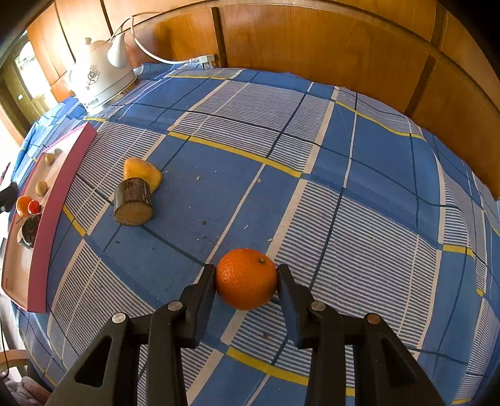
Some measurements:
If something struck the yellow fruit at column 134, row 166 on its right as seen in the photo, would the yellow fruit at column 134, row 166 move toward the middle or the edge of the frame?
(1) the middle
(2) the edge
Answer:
2
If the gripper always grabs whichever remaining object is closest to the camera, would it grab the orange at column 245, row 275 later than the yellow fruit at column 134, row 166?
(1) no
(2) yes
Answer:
1
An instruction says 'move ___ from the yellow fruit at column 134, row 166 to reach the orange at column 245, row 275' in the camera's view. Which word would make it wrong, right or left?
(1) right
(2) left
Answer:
2
